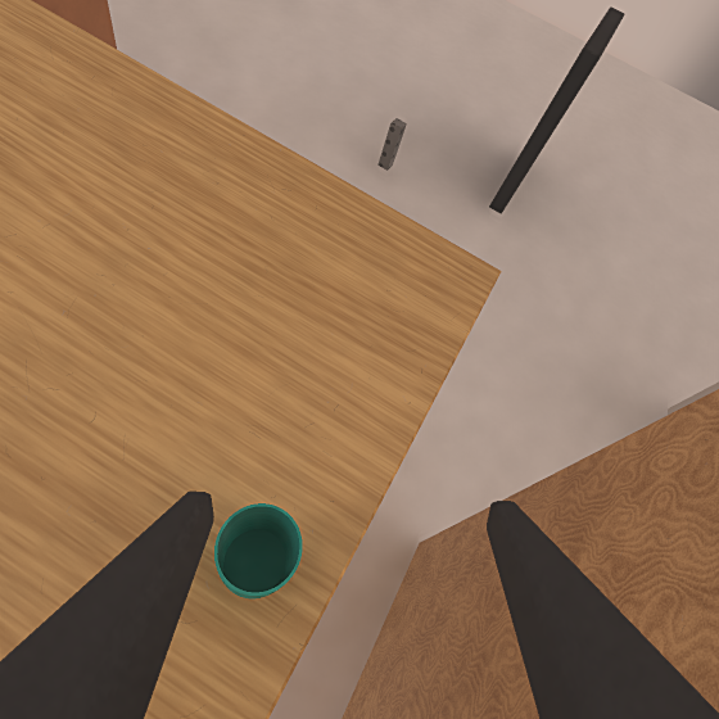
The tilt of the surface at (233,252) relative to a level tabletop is 0°.
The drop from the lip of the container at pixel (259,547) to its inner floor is 5.1 cm.
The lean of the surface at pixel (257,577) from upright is 90°.
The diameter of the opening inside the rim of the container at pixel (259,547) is 4.2 cm.
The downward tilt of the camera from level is 56°.
